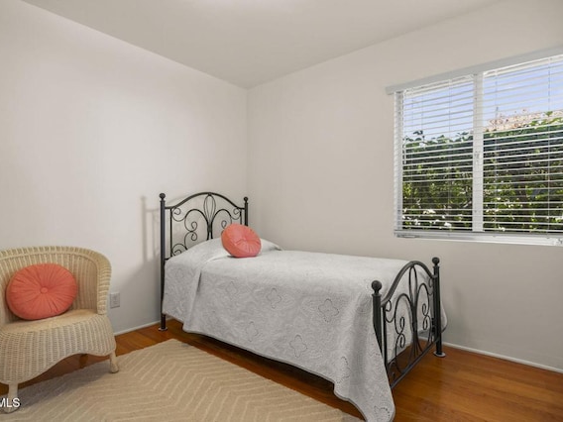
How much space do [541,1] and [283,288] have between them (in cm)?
248

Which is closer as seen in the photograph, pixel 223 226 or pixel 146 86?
pixel 146 86

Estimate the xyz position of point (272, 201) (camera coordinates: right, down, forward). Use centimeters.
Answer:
(-10, -10, 384)

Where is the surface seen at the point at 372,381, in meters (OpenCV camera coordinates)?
(0.44, 0.83, 1.70)

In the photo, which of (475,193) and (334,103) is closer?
(475,193)

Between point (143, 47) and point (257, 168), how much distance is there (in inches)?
62.6

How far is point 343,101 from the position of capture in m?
3.22

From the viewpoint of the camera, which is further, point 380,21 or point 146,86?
point 146,86

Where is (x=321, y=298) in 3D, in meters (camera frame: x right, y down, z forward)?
(0.23, 0.50, 2.01)

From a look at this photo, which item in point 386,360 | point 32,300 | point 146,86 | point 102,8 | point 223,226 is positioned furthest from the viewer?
point 223,226

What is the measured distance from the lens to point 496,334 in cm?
241

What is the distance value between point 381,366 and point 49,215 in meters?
2.46

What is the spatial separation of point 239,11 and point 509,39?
6.18ft

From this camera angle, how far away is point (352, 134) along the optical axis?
3.16 meters

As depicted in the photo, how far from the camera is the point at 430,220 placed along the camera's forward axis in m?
2.77

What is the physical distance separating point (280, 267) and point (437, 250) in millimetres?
1226

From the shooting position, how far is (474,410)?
179 centimetres

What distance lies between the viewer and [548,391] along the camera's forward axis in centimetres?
195

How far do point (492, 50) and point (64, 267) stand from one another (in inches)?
131

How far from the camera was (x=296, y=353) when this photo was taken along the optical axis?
2.09 meters

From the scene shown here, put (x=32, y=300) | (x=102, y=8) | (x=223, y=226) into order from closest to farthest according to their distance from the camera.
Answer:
1. (x=32, y=300)
2. (x=102, y=8)
3. (x=223, y=226)

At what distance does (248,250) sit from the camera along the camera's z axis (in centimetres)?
295

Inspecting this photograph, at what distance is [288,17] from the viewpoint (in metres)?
2.63
